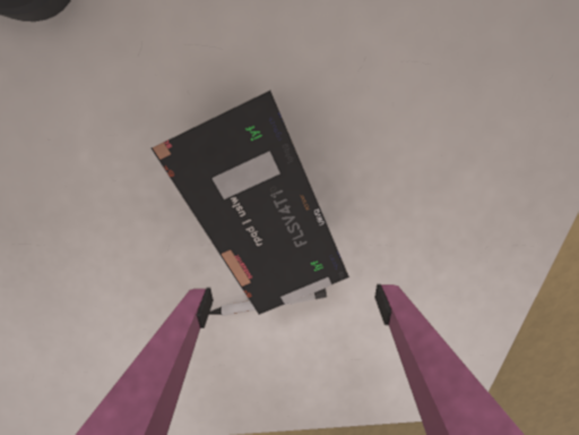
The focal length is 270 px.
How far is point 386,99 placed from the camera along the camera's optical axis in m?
0.243

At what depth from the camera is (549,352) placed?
59.21 inches

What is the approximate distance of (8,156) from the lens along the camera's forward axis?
0.234 m

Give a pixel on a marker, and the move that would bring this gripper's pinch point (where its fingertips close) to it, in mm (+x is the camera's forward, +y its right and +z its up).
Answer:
[247,306], offset (186, -49, -67)

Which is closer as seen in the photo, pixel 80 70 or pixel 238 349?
pixel 80 70

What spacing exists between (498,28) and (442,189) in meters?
0.142

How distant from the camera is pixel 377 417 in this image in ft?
1.408

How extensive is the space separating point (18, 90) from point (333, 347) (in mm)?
410

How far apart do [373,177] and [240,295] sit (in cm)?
19.5

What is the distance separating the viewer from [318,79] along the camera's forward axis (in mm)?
232

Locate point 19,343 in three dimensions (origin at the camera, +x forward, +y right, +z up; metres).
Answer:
(0.311, -0.308, -0.144)

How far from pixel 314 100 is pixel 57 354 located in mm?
405

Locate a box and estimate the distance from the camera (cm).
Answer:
(255, 203), 18.6 cm

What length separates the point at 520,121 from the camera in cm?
26.3

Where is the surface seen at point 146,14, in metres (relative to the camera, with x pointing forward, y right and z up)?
(0.204, -0.107, 0.152)

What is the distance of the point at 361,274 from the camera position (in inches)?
12.48

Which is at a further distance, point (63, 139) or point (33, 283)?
point (33, 283)

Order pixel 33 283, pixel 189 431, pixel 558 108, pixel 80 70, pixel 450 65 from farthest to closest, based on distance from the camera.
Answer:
pixel 189 431, pixel 33 283, pixel 558 108, pixel 450 65, pixel 80 70

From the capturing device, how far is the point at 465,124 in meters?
0.259
